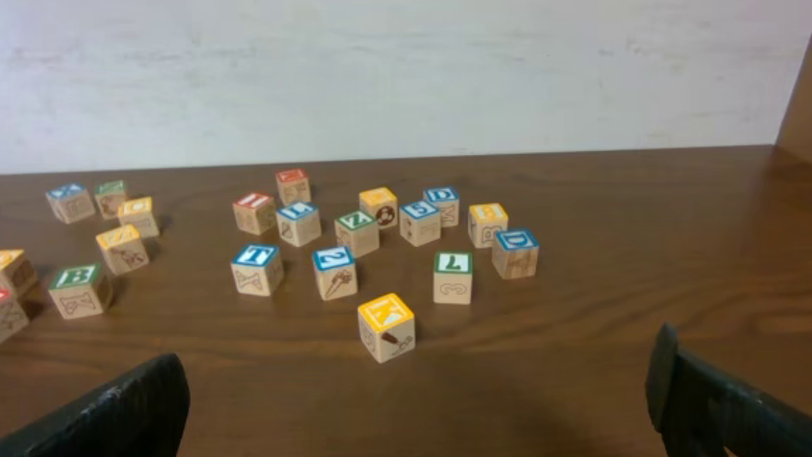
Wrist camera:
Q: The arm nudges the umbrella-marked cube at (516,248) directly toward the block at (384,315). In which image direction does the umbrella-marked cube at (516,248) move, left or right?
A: Left.
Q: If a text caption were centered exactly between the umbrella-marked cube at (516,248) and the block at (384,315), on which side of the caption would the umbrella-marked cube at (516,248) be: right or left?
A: Right.
